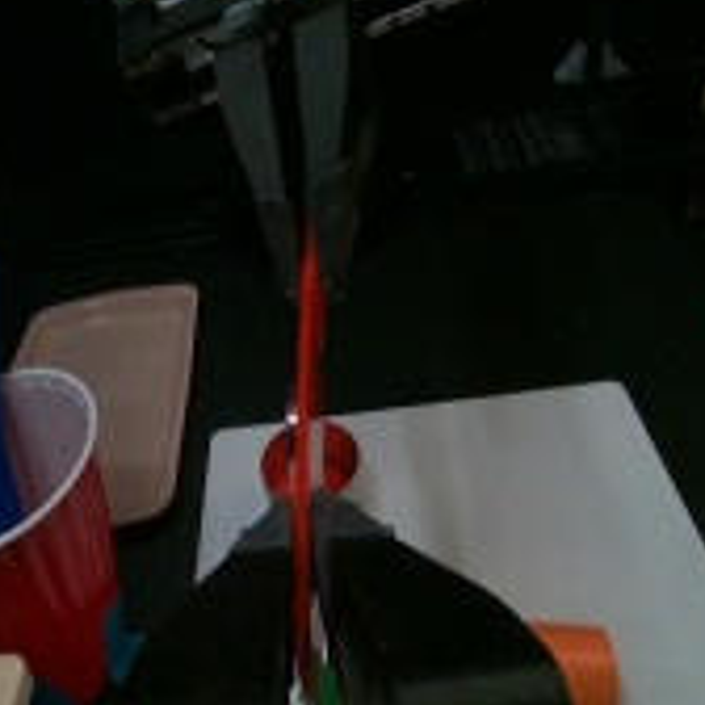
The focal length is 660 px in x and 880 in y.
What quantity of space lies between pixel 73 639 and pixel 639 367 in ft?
1.14

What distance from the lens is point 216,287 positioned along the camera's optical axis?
52.5cm

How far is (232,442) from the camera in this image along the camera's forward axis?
40.1cm

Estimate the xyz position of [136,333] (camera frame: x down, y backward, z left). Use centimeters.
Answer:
(-1.1, -48.9, 16.4)

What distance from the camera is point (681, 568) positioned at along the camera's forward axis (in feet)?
1.06

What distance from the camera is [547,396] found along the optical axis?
0.41 m

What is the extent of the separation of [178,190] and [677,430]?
45.3 centimetres

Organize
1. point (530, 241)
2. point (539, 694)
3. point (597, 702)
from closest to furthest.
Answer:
point (539, 694) < point (597, 702) < point (530, 241)

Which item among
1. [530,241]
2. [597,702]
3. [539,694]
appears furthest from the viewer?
[530,241]

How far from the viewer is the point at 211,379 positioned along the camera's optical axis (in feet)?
1.47

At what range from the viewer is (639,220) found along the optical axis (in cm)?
54.2

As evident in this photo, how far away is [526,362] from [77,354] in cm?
32.1

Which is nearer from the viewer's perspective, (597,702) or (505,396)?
(597,702)

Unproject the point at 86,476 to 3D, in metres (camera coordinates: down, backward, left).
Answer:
(0.037, -0.256, 0.108)

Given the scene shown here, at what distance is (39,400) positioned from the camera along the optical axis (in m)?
0.30

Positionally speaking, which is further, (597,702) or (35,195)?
(35,195)

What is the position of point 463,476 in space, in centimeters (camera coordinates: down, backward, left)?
(5.2, -36.9, -6.1)

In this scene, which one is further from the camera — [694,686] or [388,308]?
[388,308]

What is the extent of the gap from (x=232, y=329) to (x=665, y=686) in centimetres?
32.2

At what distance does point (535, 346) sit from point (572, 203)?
0.16 meters

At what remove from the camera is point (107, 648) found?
293 mm

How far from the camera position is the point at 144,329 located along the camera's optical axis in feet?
1.61

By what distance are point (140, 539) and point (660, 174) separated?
1.525 feet
